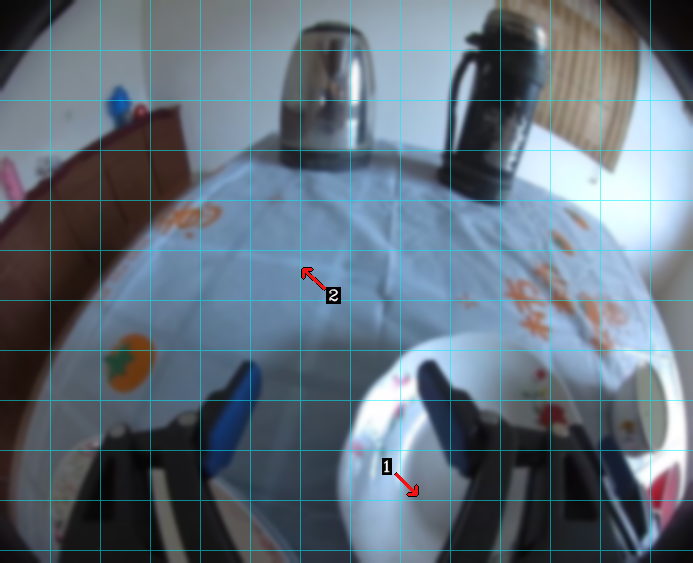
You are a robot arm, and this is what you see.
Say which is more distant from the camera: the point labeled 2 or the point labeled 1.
The point labeled 2
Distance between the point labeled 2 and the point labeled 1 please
0.199 meters
